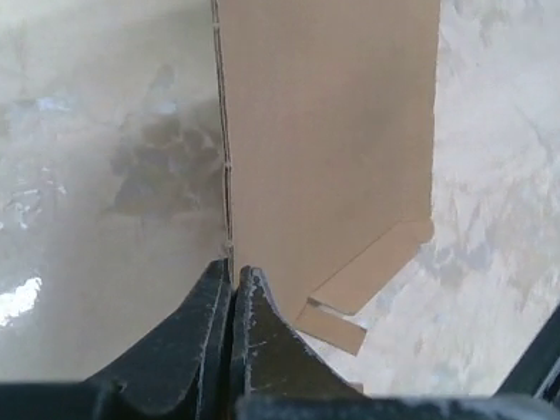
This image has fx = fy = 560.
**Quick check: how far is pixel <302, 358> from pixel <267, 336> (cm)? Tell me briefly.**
The Euclidean distance from pixel <302, 358> to pixel <267, 336> measures 1.0 cm.

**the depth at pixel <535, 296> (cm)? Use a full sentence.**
The estimated depth of pixel <535, 296> from the camera is 48.0 cm.

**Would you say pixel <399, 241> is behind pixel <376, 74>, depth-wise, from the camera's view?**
yes

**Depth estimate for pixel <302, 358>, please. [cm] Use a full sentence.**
The distance from the camera to pixel <302, 358> comes out to 8.5 cm.

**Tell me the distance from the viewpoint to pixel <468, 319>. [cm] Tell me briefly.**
From the lens, pixel <468, 319> is about 43.9 cm away.

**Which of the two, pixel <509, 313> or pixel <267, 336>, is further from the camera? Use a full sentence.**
Looking at pixel <509, 313> and pixel <267, 336>, the one further back is pixel <509, 313>.

